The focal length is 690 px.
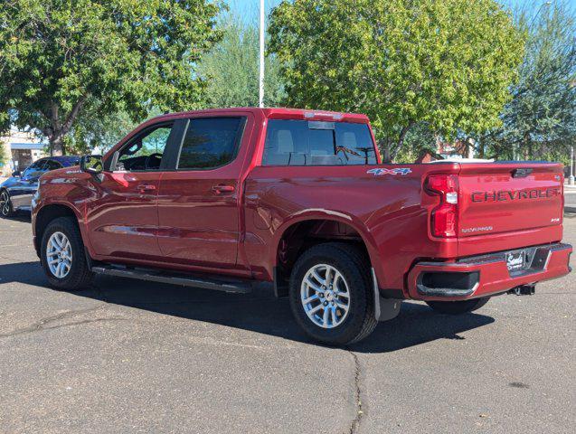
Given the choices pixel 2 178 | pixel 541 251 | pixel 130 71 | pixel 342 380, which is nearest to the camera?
pixel 342 380

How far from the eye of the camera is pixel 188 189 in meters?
6.41

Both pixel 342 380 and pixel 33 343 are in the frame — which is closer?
pixel 342 380

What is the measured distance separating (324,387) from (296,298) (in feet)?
4.13

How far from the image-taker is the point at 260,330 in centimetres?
610

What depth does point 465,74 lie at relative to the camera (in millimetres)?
20203

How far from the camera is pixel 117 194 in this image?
7.14 m

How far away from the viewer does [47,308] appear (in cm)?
687

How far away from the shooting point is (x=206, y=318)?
6.55m

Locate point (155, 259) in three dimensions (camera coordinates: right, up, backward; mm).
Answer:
(-1324, -422, -6902)

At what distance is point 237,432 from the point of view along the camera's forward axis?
3.80 m

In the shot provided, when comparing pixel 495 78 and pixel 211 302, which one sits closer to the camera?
pixel 211 302

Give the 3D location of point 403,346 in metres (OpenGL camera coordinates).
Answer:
(0.94, -1.06, -5.61)

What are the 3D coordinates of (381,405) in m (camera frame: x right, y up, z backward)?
(0.57, -1.16, -4.25)

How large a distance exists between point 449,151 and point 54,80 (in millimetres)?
21208

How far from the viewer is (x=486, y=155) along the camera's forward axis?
28.3 m

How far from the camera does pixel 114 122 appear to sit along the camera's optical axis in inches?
1326

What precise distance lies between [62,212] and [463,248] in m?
5.06

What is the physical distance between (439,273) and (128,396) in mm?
2287

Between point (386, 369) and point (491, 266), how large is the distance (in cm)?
107

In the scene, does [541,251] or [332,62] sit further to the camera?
[332,62]

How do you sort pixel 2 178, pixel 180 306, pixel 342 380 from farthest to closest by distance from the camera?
pixel 2 178, pixel 180 306, pixel 342 380

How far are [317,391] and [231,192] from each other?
2201 millimetres
